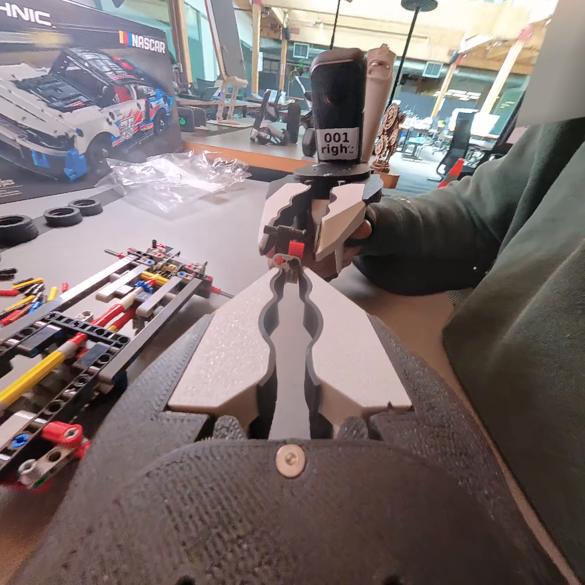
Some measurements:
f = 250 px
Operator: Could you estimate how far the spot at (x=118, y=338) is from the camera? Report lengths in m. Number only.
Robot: 0.164
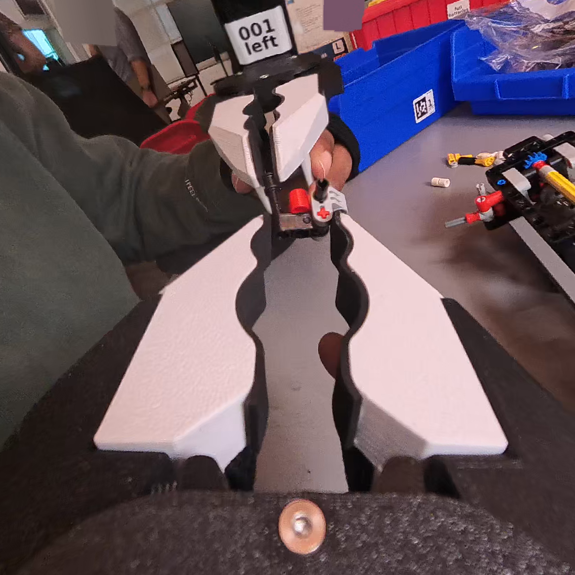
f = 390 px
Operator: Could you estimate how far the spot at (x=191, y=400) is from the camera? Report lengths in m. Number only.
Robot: 0.072
